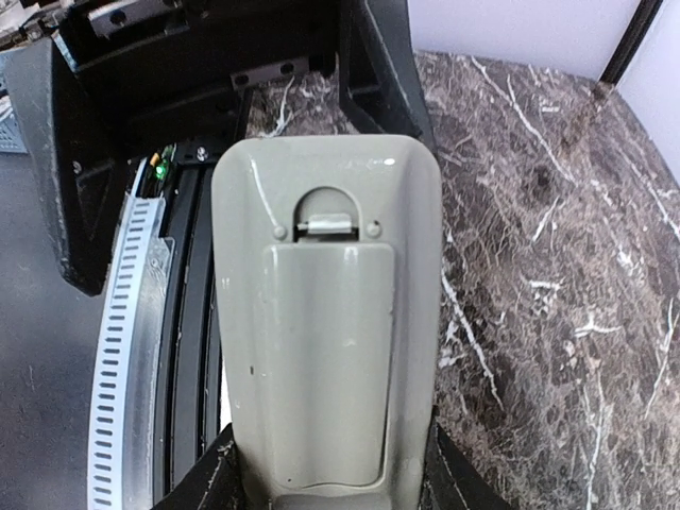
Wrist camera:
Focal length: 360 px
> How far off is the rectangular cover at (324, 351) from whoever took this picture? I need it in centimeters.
6.9 centimeters
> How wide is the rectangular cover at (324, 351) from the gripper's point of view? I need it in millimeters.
25 millimeters
